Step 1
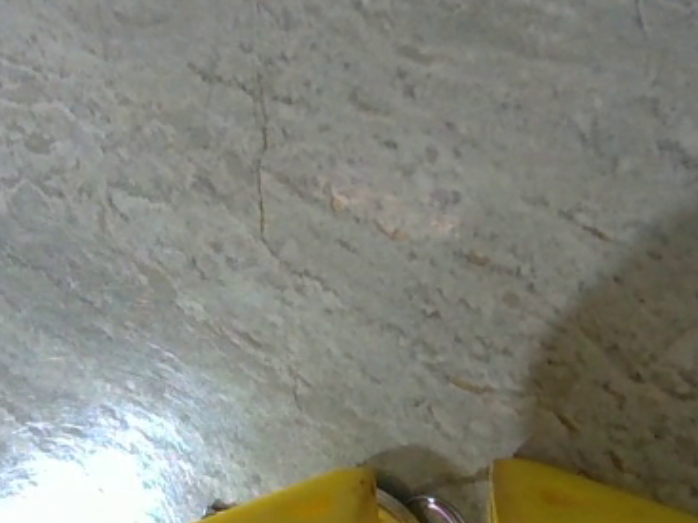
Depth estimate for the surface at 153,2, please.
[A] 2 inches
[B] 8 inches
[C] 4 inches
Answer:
[C] 4 inches
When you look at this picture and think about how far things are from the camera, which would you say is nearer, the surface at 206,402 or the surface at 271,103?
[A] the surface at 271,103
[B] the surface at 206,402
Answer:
[A] the surface at 271,103
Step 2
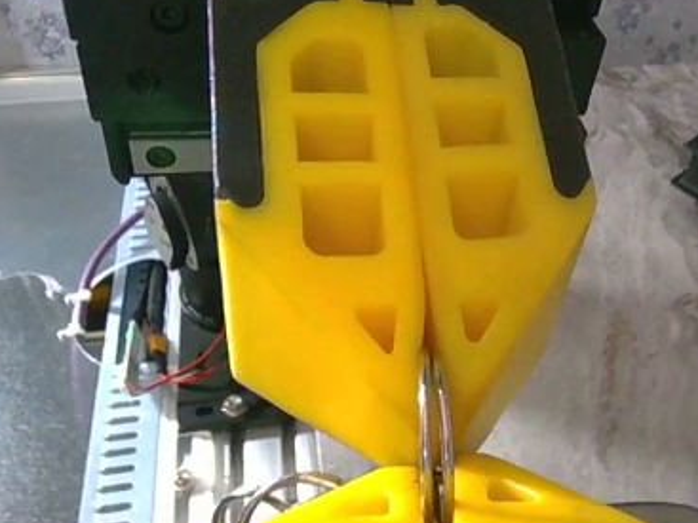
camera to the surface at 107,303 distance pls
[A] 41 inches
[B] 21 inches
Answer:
[B] 21 inches
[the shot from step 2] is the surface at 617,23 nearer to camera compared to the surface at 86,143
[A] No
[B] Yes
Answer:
[A] No
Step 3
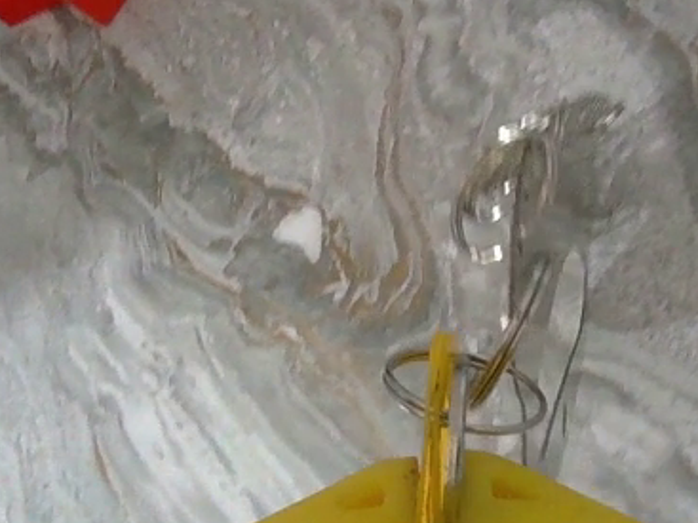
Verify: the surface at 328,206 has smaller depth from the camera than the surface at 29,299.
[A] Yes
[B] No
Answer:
[A] Yes
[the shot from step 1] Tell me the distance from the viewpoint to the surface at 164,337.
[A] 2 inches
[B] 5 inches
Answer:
[B] 5 inches
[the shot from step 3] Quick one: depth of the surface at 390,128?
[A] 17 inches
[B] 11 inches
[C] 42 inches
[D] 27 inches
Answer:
[B] 11 inches
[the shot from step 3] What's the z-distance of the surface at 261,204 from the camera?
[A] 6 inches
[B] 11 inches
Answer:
[B] 11 inches
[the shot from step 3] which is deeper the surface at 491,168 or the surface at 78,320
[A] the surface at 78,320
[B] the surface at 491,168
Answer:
[A] the surface at 78,320
